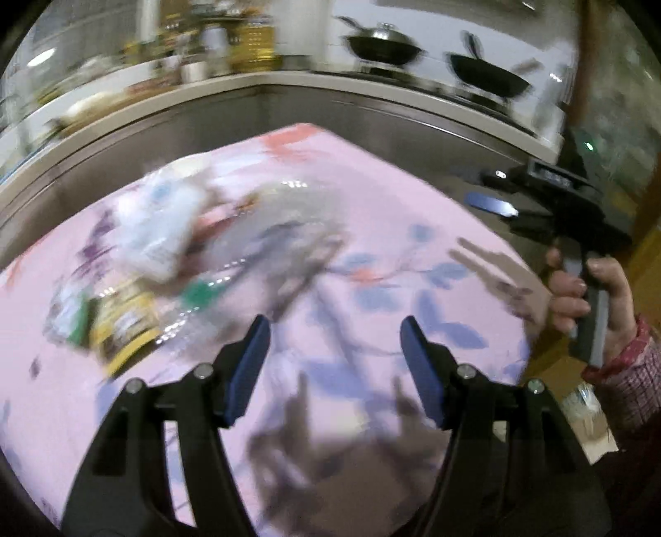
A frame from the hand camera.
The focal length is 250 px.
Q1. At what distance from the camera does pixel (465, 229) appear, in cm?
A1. 31.9

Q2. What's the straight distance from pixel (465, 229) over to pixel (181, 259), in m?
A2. 0.347

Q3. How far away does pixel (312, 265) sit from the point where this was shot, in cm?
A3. 24.9

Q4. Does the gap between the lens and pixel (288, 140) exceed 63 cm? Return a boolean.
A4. false

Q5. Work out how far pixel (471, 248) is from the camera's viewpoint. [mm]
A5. 299

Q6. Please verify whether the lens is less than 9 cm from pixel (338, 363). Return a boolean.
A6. false

